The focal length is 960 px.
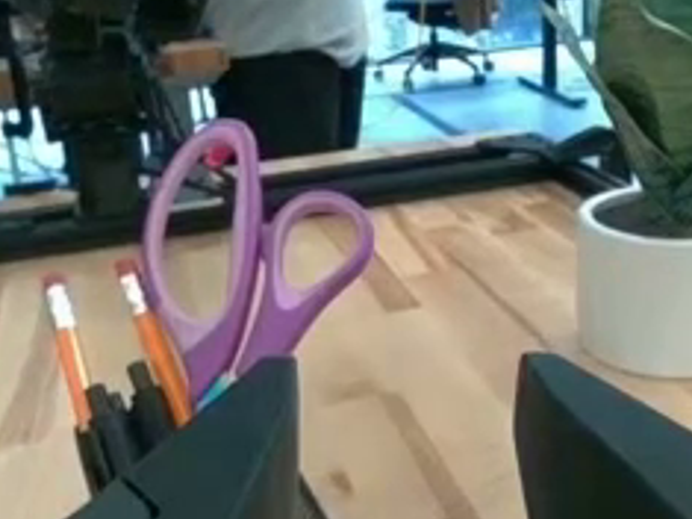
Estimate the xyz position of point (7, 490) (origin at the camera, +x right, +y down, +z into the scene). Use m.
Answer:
(-0.153, 0.104, 0.431)

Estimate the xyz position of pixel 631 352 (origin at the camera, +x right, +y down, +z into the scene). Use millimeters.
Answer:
(147, 47, 497)

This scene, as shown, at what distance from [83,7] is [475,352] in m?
0.29

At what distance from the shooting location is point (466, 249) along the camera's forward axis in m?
0.67

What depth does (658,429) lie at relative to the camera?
86mm

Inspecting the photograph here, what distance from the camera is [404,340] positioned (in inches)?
21.61

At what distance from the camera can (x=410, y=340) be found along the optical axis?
0.55 m

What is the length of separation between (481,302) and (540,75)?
4.42 metres

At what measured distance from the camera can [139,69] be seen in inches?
27.67

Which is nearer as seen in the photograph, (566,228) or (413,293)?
(413,293)

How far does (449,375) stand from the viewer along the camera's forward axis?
0.50 metres

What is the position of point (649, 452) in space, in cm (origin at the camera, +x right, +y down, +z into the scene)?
(2.5, 1.6, 8.1)

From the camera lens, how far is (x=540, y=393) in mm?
98

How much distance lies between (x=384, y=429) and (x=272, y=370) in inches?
14.49

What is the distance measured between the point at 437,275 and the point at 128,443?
381 mm

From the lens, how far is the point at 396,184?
80.0cm

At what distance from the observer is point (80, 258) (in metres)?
0.73

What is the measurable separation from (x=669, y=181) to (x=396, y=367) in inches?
6.73

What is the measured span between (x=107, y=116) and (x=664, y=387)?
0.45 m
